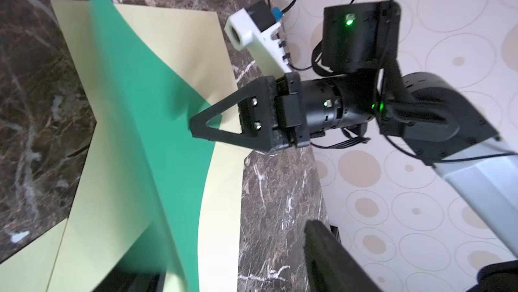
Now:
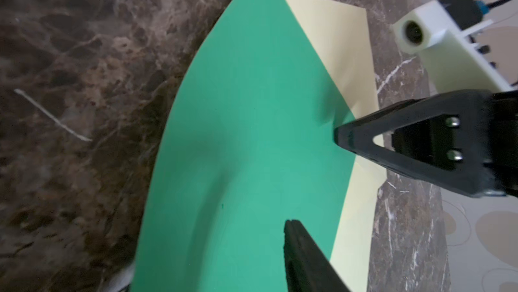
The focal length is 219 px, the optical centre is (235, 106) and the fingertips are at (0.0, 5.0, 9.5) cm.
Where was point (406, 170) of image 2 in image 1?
[232, 143]
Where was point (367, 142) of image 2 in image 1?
[203, 126]
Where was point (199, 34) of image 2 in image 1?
out of view
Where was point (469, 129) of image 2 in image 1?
[262, 105]
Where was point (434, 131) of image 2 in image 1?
[250, 110]
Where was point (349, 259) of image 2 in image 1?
[220, 221]
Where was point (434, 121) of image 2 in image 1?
[249, 102]
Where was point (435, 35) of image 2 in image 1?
[244, 37]
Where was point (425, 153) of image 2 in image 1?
[250, 126]
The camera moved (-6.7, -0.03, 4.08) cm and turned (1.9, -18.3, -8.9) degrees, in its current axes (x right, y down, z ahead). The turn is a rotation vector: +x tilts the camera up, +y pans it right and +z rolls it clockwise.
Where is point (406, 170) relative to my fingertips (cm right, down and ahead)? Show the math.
Same point in image 1: (232, 143)
Lens distortion: small
Corrected for the turn = (232, 143) rotated by (-1.9, 18.3, 8.9) degrees = (297, 157)
Disparity in x = 297 - 406 = -109 px
Pixels from centre = 297 - 235 = 62 px
Depth = (focal length · move right - pixels from centre · move ahead) / disparity = (219 · (-6.7) - 62 · 4.08) / (-109) = (-1467.3 - 252.96) / (-109) = -1720.26 / (-109) = 15.8 cm
Right of the camera ≈ 12.4 cm
Down from the camera ≈ 4.3 cm
Offset = (right, down, depth) - fingertips = (12.4, 4.3, 15.8) - (0.0, 5.0, 9.5) = (12.4, -0.7, 6.3) cm
Between the fingers? no
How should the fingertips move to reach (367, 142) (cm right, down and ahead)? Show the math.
Same point in image 1: (203, 126)
Lens distortion: small
Corrected for the turn = (203, 126) rotated by (-1.9, 18.3, 8.9) degrees = (270, 134)
Disparity in x = 270 - 367 = -97 px
Pixels from centre = 270 - 235 = 35 px
Depth = (focal length · move right - pixels from centre · move ahead) / disparity = (219 · (-6.7) - 35 · 4.08) / (-97) = (-1467.3 - 142.8) / (-97) = -1610.1 / (-97) = 16.6 cm
Right of the camera ≈ 10.0 cm
Down from the camera ≈ 2.5 cm
Offset = (right, down, depth) - fingertips = (10.0, 2.5, 16.6) - (0.0, 5.0, 9.5) = (10.0, -2.5, 7.1) cm
Between the fingers? no
